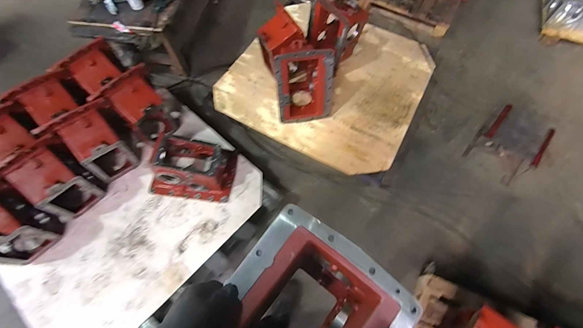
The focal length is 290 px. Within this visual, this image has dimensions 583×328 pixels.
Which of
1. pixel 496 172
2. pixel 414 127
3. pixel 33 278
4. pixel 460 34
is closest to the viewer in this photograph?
pixel 33 278

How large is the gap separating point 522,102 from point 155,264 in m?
2.29

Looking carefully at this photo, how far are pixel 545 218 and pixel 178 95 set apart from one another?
2.11 meters

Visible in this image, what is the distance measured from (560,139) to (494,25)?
3.125ft

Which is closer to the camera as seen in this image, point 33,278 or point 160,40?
point 33,278

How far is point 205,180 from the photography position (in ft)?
4.43

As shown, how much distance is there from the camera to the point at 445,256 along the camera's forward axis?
1.32 metres

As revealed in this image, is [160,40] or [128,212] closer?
[128,212]

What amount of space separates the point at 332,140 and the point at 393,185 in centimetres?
43.3

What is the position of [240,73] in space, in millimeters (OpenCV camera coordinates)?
(-309, -552, 1754)

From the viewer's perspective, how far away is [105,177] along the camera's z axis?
1349 mm

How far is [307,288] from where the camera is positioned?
4.511 ft

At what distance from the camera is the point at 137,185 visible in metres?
1.39

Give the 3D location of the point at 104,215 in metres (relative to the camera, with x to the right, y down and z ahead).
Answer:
(-0.857, 0.237, 1.319)

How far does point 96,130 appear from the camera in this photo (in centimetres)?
120.0

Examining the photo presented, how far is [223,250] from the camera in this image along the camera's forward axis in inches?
50.80

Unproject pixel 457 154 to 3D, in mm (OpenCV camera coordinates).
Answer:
(965, -56, 1673)

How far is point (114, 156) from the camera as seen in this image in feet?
4.65

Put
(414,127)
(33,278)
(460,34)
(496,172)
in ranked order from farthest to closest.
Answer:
(460,34) > (414,127) > (496,172) > (33,278)

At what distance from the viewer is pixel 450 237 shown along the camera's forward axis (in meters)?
1.32

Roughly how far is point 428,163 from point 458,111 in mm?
448

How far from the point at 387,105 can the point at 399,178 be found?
0.42 m

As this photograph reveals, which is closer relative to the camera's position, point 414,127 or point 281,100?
point 281,100
